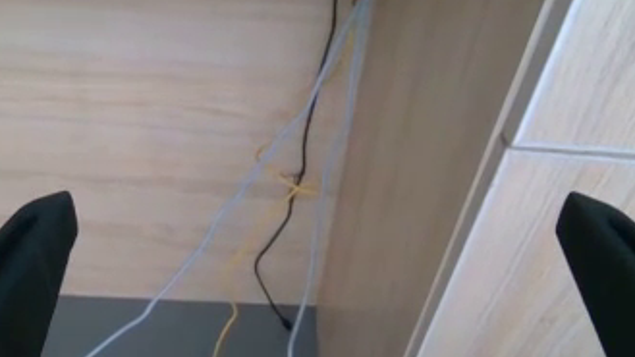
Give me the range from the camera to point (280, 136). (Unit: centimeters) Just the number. 102.7
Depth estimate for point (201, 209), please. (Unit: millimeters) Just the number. 1120
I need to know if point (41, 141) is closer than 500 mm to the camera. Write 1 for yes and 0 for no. 0
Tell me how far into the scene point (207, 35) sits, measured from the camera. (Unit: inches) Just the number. 36.1
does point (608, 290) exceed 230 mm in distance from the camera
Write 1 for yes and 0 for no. 0
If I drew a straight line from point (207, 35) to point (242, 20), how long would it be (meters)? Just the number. 0.054
